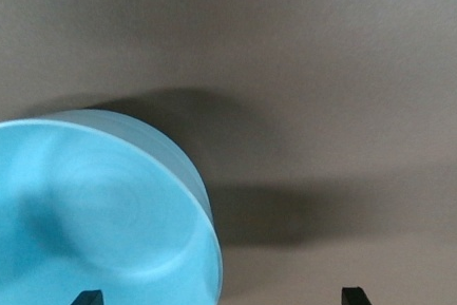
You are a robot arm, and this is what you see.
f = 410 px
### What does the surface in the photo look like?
It is a plain, greyish-brown surface with soft shadows across it.

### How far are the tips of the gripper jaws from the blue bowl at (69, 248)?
97 millimeters.

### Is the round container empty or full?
It looks empty.

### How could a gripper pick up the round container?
Put one finger inside the rim and one outside, then pinch the wall gently and lift.

